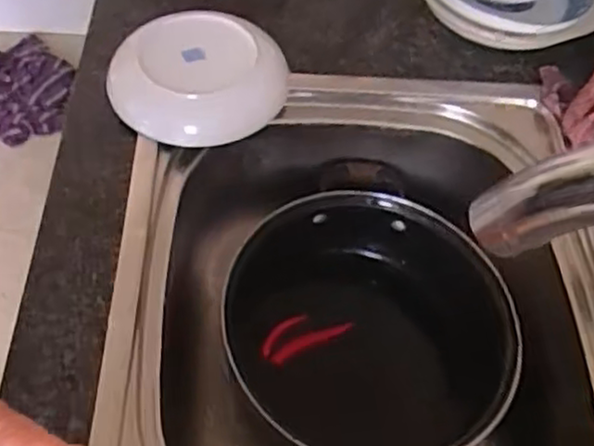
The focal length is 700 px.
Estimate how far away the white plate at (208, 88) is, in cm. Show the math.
Edges: (106, 79), (289, 79)
Physical size ≈ 17.6 cm
Size in the image = 289 - 106 = 183 px
Distance = focal length × physical size / size in the image = 700 × 17.6 / 183 = 67.3 cm
